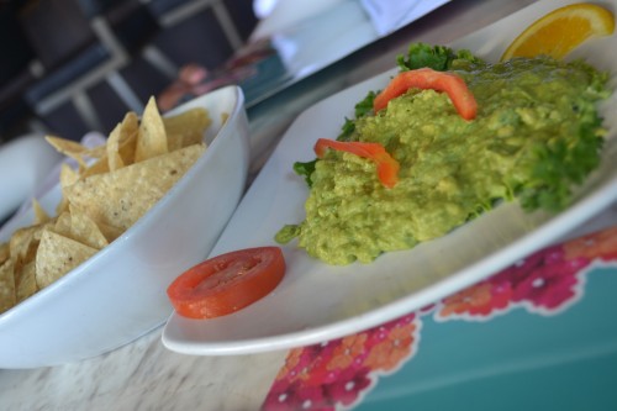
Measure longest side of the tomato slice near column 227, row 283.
Looks like 0.057 m.

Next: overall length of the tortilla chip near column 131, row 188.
It measures roughly 0.080 m.

